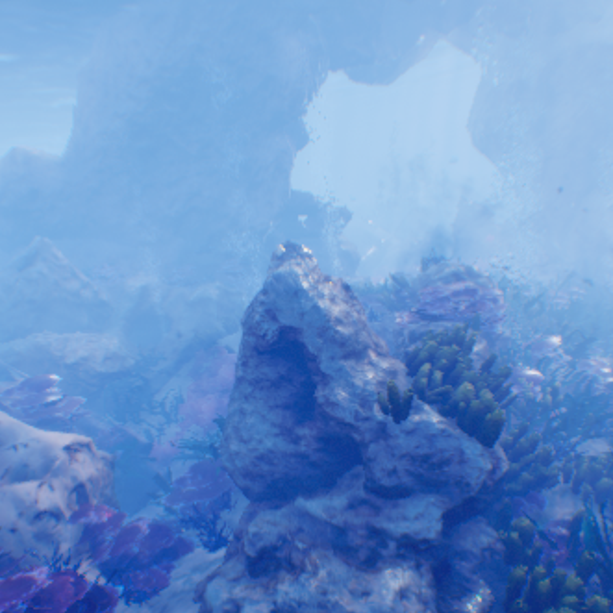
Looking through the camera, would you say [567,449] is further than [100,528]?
Yes

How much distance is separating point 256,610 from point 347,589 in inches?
38.8

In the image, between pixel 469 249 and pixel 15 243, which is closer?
pixel 15 243

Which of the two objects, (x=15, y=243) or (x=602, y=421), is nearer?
(x=602, y=421)

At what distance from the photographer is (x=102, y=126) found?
23583 mm

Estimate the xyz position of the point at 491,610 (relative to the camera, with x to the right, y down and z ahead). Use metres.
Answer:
(2.17, 3.57, 6.56)

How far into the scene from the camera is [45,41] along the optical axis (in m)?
25.9

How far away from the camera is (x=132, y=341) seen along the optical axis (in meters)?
22.2

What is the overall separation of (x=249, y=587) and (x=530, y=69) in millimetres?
27239

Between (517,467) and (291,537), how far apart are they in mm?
4147

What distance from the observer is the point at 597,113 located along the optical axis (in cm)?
2671

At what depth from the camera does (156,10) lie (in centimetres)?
2330

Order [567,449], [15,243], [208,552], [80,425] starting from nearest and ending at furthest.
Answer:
[208,552] < [567,449] < [80,425] < [15,243]

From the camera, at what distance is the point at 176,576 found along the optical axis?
7977mm

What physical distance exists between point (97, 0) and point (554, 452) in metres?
21.3

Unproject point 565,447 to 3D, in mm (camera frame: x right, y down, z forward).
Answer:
(4526, 2513, 10167)

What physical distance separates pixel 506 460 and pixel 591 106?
22.6 meters

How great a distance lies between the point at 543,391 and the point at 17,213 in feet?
68.7

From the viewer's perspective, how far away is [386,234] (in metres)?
43.5

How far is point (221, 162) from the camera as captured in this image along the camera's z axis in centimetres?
2510

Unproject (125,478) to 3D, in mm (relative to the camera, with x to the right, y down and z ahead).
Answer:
(-4311, 4150, 13608)

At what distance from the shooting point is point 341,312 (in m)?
8.92

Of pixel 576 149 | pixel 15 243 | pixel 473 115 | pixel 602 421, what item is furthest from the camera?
pixel 473 115
